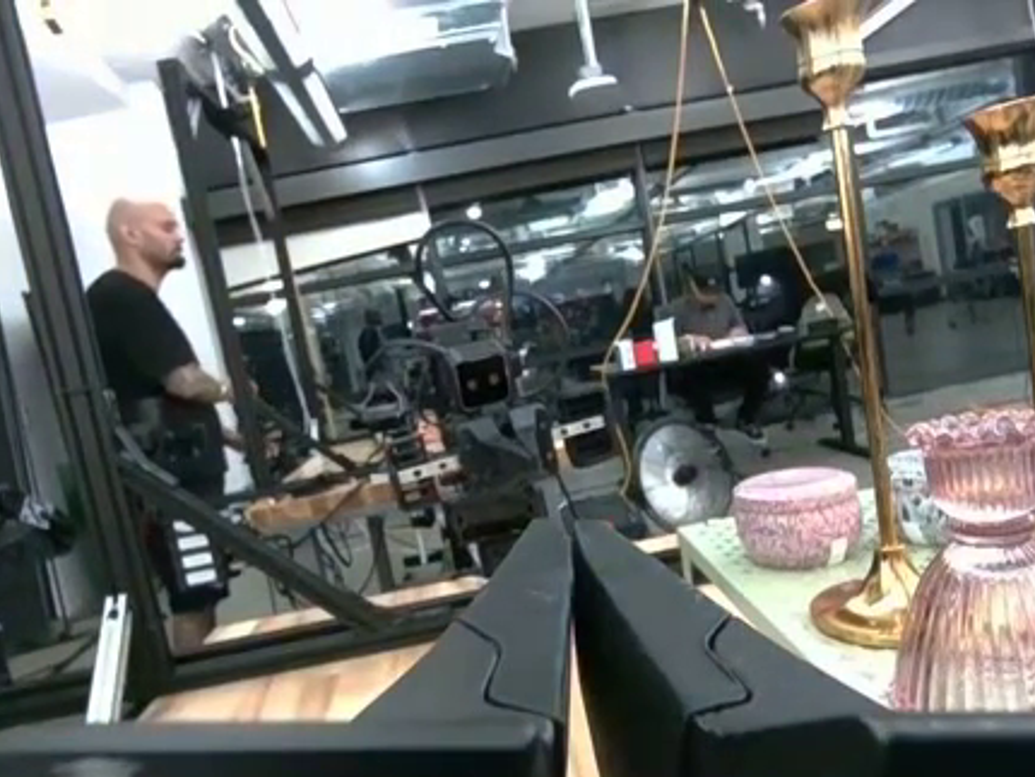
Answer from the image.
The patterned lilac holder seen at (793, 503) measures 5.8 cm across.
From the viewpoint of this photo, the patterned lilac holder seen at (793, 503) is 38.0 cm away.
